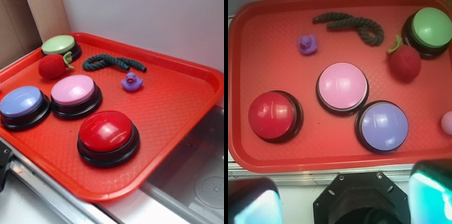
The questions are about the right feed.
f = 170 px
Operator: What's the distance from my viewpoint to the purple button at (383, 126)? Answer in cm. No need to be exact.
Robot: About 26 centimetres from the camera.
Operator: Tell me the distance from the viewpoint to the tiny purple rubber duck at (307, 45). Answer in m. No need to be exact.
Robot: About 0.28 metres.
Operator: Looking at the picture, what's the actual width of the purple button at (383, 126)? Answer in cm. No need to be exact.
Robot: Best guess: 8 centimetres.
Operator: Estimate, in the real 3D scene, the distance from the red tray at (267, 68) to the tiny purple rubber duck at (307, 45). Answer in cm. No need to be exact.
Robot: Roughly 8 centimetres in a straight line.
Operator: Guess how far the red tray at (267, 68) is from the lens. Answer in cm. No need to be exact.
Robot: Roughly 29 centimetres from the viewpoint.
